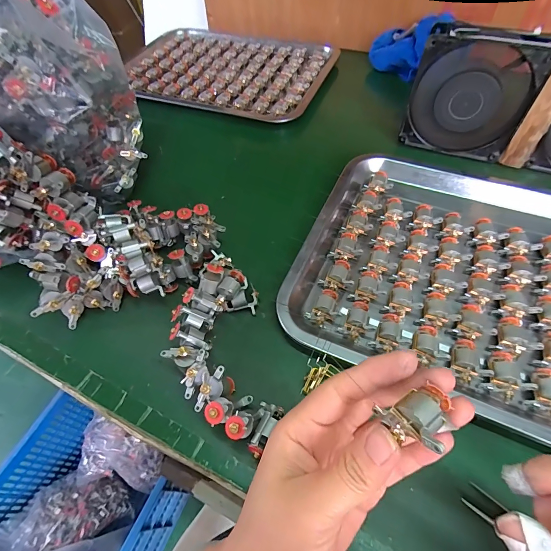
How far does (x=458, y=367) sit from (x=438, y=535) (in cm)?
10.8

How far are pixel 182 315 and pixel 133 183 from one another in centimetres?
20.8

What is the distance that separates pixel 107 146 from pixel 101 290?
0.504ft

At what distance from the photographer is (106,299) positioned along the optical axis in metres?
0.301

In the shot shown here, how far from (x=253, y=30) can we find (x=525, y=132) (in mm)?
541

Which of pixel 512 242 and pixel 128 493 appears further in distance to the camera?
pixel 128 493

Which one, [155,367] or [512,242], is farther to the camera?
[512,242]

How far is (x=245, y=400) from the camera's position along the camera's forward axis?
238mm

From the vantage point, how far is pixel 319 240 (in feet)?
1.097

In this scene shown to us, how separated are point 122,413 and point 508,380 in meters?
0.287

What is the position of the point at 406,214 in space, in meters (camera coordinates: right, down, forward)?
(0.134, -0.063, 0.338)

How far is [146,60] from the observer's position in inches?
22.64

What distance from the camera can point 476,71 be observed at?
344 millimetres

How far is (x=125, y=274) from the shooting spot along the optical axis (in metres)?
0.285

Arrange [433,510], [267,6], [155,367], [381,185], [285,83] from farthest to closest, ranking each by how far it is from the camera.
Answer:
1. [267,6]
2. [285,83]
3. [381,185]
4. [155,367]
5. [433,510]

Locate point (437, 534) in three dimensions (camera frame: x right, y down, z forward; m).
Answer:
(0.099, 0.158, 0.201)

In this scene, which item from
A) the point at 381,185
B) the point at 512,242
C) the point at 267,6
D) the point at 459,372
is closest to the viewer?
the point at 459,372

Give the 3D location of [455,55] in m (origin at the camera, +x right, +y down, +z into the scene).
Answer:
(0.186, -0.228, 0.341)

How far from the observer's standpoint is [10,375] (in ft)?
3.682

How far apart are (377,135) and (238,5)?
42.5 cm

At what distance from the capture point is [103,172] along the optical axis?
13.93 inches

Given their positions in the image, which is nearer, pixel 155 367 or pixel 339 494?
pixel 339 494

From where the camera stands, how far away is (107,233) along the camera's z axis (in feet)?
0.917
